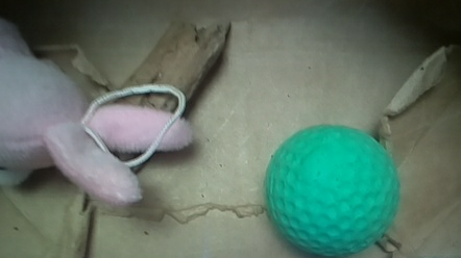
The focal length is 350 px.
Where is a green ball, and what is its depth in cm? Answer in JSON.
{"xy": [331, 180], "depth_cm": 8.8}
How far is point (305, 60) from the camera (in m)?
0.130
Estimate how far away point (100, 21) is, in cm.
12.5
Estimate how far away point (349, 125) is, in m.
0.128
